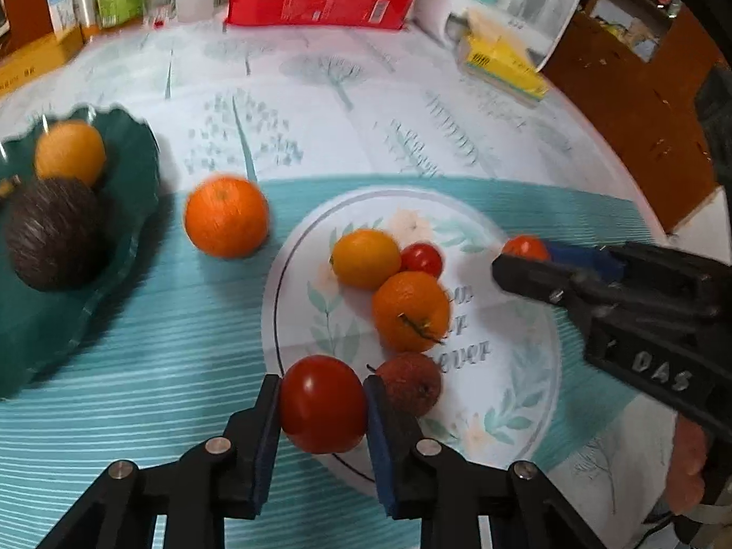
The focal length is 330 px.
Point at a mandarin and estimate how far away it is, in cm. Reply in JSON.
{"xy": [411, 310], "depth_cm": 14.3}
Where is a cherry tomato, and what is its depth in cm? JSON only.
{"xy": [422, 260], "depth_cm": 16.7}
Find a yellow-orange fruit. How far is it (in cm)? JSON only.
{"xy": [70, 153], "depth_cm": 14.0}
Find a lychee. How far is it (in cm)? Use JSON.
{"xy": [413, 382], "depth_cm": 13.5}
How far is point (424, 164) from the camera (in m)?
0.234
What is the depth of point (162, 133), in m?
0.212
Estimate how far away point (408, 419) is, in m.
0.094
